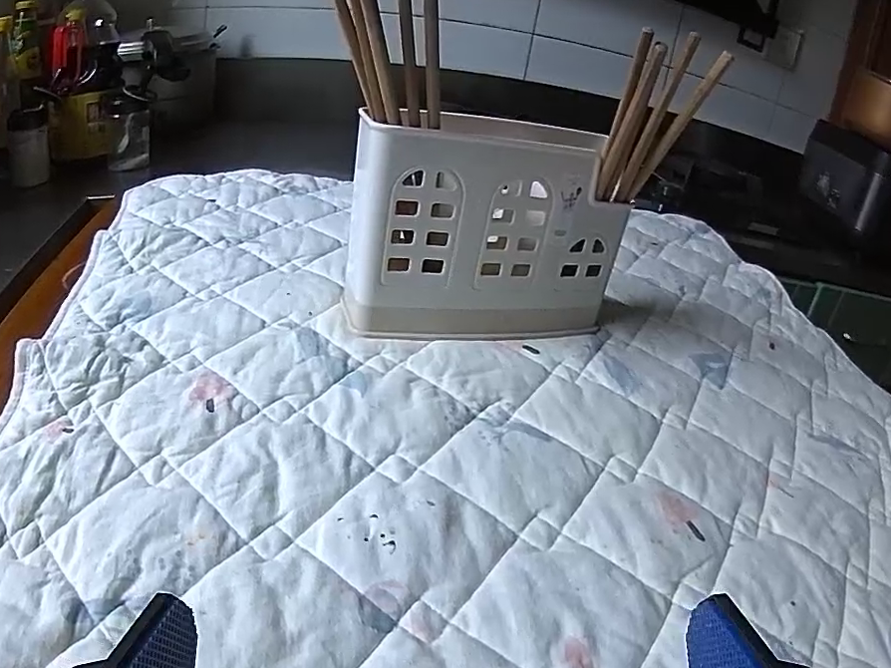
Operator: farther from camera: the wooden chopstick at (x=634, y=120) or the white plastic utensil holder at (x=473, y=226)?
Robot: white plastic utensil holder
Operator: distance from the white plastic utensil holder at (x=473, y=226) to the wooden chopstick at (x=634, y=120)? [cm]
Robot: 12.0
